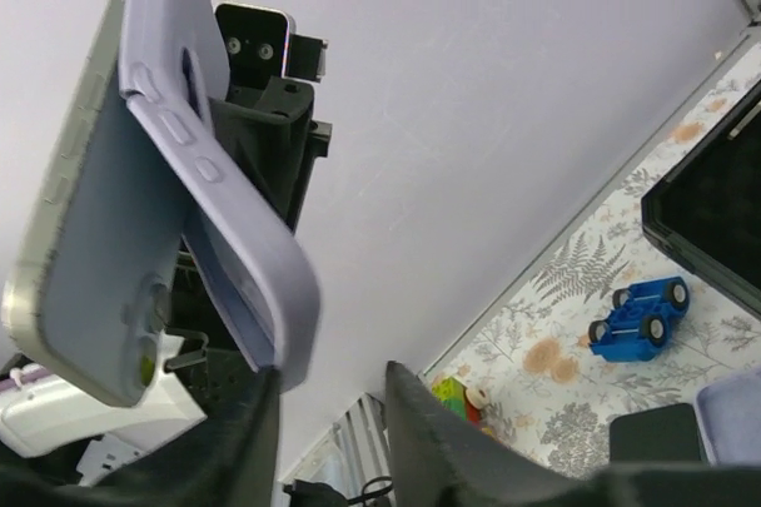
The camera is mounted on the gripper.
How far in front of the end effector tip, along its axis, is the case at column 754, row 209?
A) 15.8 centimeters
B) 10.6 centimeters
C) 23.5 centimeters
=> A
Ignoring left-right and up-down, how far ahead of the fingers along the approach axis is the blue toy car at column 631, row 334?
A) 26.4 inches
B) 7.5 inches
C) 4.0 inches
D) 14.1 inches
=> B
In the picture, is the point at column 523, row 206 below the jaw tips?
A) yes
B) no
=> B
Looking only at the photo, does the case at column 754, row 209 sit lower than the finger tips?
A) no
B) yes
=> A
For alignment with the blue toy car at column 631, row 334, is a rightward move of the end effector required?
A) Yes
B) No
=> A
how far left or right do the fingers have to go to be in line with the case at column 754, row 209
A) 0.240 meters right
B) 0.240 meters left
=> A
